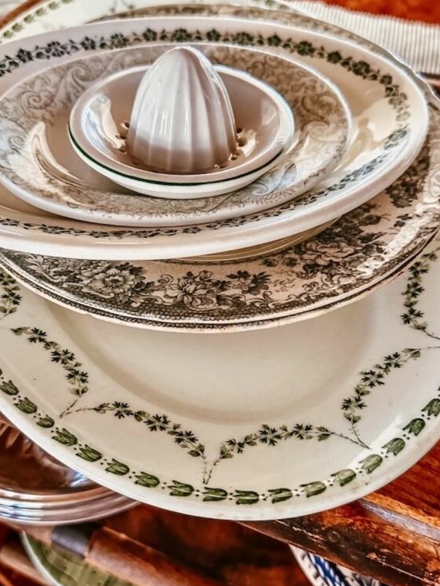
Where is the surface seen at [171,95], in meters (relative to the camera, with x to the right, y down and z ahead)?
(-0.02, -0.10, 0.33)

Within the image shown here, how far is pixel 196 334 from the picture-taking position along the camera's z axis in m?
0.33

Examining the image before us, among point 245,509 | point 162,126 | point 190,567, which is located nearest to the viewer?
point 245,509

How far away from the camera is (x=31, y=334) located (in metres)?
0.31

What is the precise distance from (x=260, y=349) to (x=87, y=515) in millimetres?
235

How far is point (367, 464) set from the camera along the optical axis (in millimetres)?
266

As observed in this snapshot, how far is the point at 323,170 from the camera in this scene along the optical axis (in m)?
0.29

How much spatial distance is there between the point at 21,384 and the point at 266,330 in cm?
12

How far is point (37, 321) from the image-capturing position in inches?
12.6

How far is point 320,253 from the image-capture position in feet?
0.95

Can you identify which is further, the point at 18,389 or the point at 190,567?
the point at 190,567

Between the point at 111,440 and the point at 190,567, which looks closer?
the point at 111,440

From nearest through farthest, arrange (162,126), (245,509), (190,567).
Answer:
1. (245,509)
2. (162,126)
3. (190,567)

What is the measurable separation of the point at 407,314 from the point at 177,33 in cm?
23

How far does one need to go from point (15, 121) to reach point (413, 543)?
0.27m

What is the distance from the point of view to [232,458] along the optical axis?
0.27 meters

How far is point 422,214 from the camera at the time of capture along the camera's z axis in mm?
292

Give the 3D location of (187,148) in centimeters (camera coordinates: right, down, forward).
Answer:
(-2, -7, 34)

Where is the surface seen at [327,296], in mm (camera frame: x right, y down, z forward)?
(43, 2, 264)

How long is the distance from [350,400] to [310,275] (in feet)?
0.19

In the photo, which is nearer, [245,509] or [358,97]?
[245,509]

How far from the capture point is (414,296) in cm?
33

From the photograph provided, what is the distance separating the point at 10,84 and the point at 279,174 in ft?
0.51
